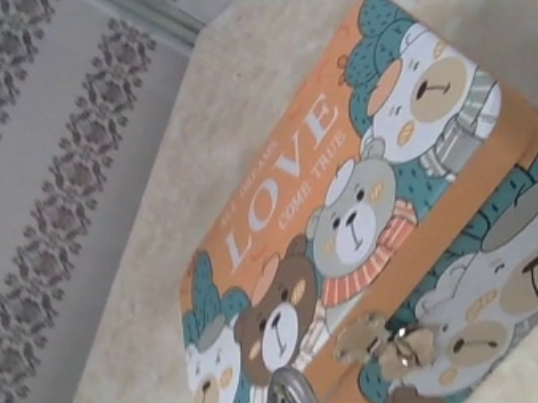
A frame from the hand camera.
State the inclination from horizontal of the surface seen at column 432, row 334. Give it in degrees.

About 89°.

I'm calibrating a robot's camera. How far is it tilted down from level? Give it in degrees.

About 24°.

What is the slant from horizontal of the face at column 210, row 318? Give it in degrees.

About 0°.

